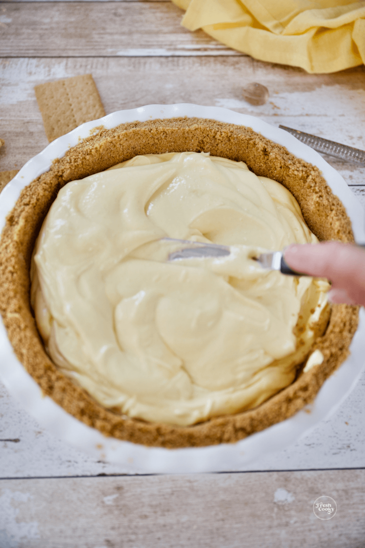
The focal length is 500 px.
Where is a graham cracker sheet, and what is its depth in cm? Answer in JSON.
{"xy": [68, 104], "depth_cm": 46.9}
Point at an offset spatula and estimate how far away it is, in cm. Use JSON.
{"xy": [225, 250], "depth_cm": 35.9}
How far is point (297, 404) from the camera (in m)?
0.330
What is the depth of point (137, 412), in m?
0.331
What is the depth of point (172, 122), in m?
0.400
